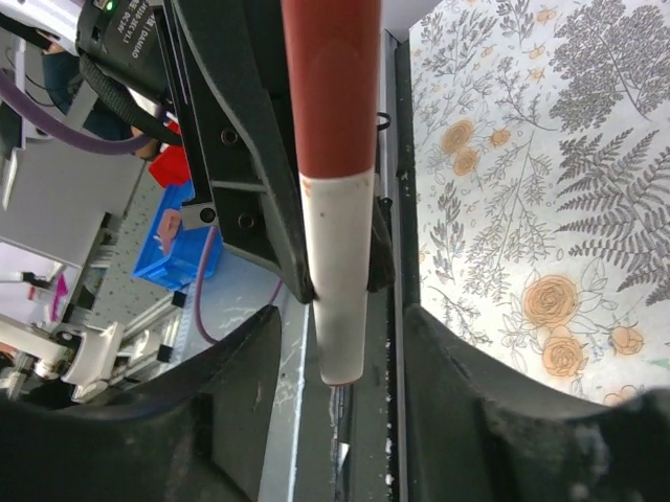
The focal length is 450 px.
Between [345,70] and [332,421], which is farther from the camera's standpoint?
[332,421]

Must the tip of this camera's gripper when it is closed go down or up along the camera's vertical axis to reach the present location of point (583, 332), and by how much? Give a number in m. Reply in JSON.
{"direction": "down", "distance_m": 0.033}

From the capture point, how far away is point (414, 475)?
0.34m

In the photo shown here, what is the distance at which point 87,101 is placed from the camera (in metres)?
0.80

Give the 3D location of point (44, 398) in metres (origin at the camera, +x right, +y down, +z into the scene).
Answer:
(-0.672, 0.343, 1.048)

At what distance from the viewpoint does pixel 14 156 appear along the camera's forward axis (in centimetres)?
61.9

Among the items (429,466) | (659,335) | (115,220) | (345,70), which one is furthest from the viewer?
(115,220)

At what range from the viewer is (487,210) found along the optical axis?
1.295 feet

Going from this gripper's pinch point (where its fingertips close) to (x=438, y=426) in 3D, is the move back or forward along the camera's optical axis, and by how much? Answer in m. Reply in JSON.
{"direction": "back", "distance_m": 0.064}

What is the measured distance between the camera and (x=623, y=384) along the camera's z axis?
10.25 inches

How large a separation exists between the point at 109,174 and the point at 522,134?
2495 mm

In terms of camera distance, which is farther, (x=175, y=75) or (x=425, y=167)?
(x=425, y=167)

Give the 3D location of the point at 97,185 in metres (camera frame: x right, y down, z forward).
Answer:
(-1.248, -0.345, 2.404)

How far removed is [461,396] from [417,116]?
1.659 feet

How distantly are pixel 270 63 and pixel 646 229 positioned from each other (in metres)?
0.27

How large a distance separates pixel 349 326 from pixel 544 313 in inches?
9.99

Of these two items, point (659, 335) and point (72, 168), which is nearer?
point (659, 335)

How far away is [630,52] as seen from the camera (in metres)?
0.35

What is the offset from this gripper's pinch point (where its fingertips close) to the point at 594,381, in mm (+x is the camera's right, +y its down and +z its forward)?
(158, 60, 124)

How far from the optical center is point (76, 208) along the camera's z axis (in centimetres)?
231.1

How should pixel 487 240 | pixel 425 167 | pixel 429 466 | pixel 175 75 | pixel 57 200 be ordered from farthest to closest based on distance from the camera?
pixel 57 200, pixel 425 167, pixel 487 240, pixel 175 75, pixel 429 466

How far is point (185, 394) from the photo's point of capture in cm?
7.4

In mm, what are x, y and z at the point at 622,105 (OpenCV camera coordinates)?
(218, -111, 337)

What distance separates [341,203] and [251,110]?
56 mm

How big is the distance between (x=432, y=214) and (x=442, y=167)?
5.5 centimetres

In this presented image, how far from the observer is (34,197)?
2194 mm

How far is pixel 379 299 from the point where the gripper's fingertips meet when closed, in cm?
30.5
